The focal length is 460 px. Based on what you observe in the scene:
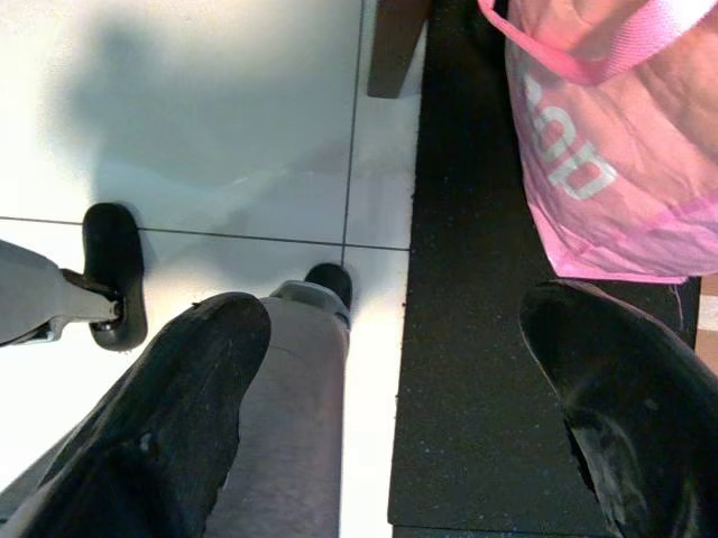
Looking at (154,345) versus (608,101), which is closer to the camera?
(154,345)

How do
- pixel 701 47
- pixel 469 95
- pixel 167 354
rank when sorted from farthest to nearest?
pixel 469 95 > pixel 701 47 > pixel 167 354

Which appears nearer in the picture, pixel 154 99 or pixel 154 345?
pixel 154 345

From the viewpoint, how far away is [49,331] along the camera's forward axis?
427 mm

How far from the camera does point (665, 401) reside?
0.211 feet

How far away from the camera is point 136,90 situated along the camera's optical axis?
592 millimetres

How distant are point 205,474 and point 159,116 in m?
0.614

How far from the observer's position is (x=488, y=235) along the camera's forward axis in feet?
1.867

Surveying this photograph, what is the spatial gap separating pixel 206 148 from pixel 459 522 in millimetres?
591

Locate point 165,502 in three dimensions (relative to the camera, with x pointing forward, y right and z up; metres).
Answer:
(0.063, -0.027, -0.034)

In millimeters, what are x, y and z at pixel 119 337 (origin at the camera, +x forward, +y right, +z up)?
(575, -305, -99)

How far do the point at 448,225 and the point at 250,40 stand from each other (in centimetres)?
35.7

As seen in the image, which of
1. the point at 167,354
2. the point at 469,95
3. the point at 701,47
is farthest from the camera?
the point at 469,95

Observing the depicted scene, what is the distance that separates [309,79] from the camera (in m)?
0.598

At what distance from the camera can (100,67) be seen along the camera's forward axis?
1.938 feet

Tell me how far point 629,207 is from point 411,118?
1.106 ft

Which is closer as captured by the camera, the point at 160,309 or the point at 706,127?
the point at 706,127

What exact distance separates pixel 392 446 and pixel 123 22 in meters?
0.660

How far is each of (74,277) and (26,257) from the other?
0.329ft

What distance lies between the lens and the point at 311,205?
1.971ft

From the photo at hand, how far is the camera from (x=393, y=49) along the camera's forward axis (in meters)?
0.403

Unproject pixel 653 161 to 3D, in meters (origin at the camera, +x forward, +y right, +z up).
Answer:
(0.287, 0.190, 0.063)

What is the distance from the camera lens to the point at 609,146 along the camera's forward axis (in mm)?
302
